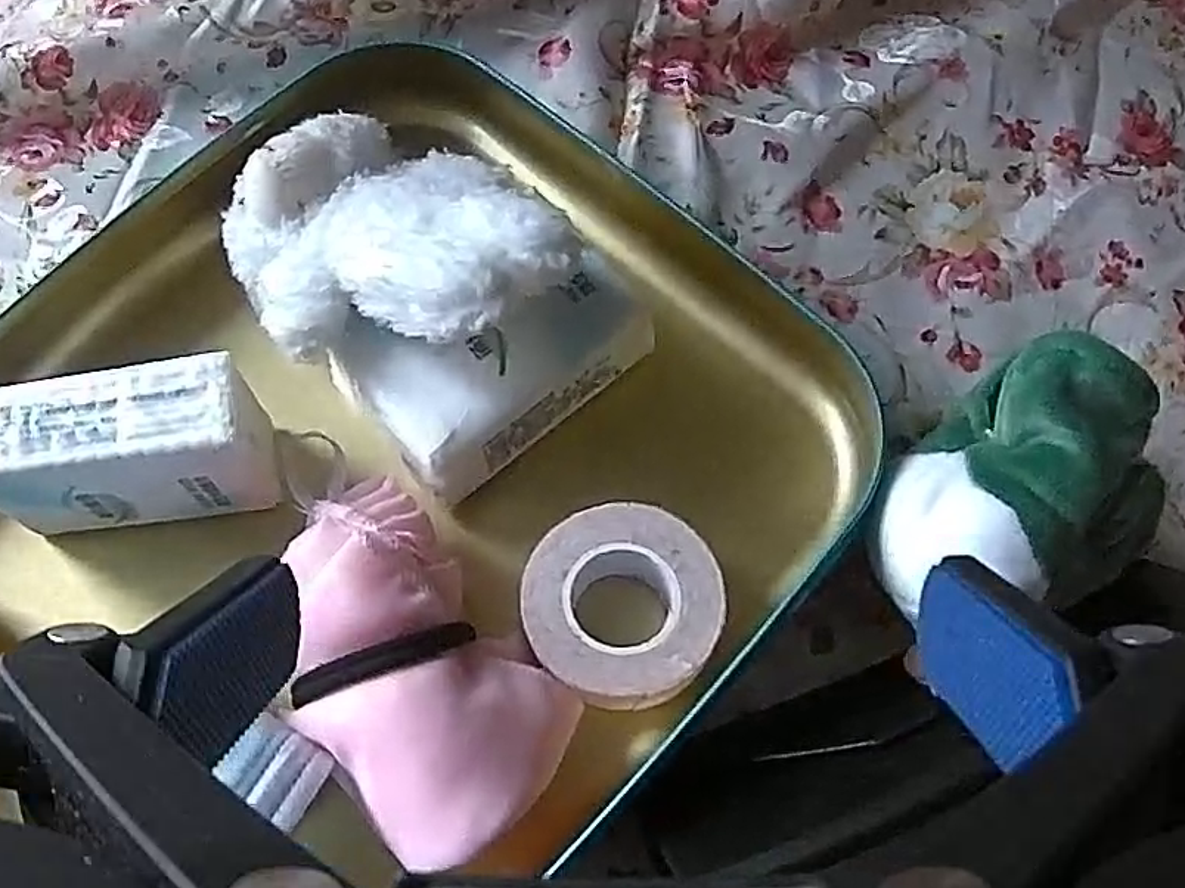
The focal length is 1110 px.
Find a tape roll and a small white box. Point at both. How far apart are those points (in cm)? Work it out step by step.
Tape roll: pixel (608, 542), depth ~ 25.3 cm
Small white box: pixel (166, 435), depth ~ 23.4 cm
Offset in the image plane ~ 10.3 cm
Depth offset = 25.3 - 23.4 = 1.9 cm
Distance = sqrt(offset in the image plane**2 + depth offset**2) = sqrt(10.3**2 + 1.9**2) = 10.5 cm
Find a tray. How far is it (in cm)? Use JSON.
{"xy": [748, 422], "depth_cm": 29.2}
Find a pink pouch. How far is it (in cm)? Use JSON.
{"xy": [453, 742], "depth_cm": 21.9}
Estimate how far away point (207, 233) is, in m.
0.31
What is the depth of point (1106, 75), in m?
0.35
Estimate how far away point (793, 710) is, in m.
0.26
